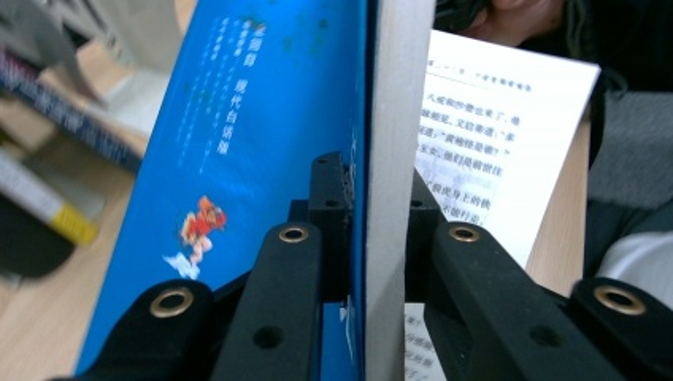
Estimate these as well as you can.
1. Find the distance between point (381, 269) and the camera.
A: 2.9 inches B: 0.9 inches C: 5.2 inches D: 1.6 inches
A: 2.9 inches
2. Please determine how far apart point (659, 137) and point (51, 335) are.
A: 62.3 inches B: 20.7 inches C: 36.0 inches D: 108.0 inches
A: 62.3 inches
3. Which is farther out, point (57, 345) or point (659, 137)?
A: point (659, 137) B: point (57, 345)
A: point (659, 137)
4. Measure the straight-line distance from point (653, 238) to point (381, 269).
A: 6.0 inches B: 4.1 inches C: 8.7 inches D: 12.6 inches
D: 12.6 inches
